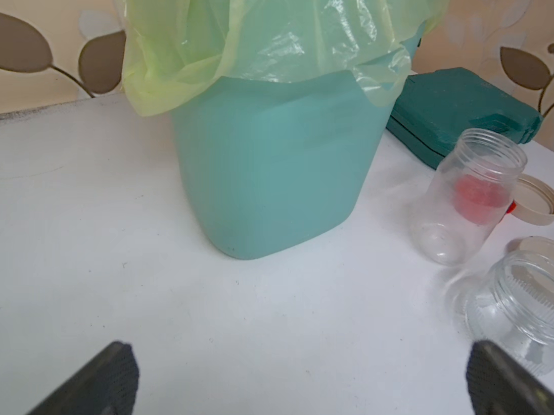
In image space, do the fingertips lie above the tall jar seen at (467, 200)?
No.
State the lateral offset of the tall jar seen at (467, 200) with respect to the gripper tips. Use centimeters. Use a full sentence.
Lining my fingers up with the tall jar seen at (467, 200) takes a sideways move of 15.7 centimetres right.
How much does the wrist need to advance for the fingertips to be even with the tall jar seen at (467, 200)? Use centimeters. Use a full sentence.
In the gripper's forward direction, the gap from the tips to the tall jar seen at (467, 200) measures 21.3 centimetres.
